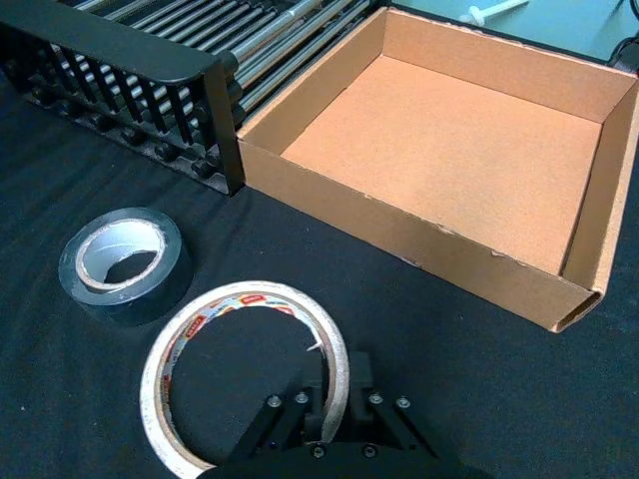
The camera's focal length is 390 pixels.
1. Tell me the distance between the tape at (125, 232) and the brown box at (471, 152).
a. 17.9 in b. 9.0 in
b.
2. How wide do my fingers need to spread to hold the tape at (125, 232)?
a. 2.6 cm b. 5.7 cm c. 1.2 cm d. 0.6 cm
b.
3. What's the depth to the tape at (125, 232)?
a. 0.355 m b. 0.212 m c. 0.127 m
b.
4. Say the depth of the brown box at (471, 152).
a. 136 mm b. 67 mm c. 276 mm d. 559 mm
c.
